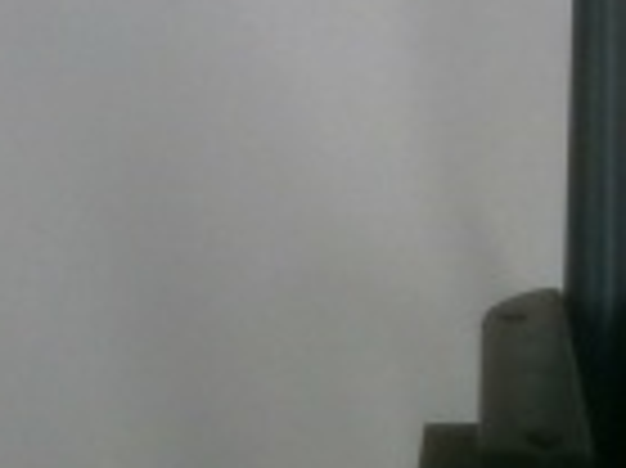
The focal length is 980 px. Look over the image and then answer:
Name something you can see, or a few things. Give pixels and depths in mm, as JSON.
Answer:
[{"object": "slim dark blue stick", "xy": [601, 56], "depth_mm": 90}]

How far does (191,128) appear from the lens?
0.535ft

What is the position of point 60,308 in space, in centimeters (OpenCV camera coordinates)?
(-3.8, 1.2, 16.5)

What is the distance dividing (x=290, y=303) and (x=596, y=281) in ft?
0.246

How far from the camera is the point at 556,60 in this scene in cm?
15.2

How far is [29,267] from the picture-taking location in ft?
0.546

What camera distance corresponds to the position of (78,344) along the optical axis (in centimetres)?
16.3

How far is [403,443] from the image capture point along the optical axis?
0.151 metres

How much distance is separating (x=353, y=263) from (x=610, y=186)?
71 millimetres

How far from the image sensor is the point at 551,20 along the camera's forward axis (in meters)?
0.152

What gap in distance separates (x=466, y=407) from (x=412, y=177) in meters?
0.037

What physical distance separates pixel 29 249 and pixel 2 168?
1.4 cm

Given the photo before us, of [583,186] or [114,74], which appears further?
[114,74]

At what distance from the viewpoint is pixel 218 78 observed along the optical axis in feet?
0.534

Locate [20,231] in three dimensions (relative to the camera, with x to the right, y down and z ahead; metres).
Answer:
(-0.045, 0.000, 0.167)

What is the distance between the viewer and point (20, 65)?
17.0 centimetres

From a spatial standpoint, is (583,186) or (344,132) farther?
(344,132)
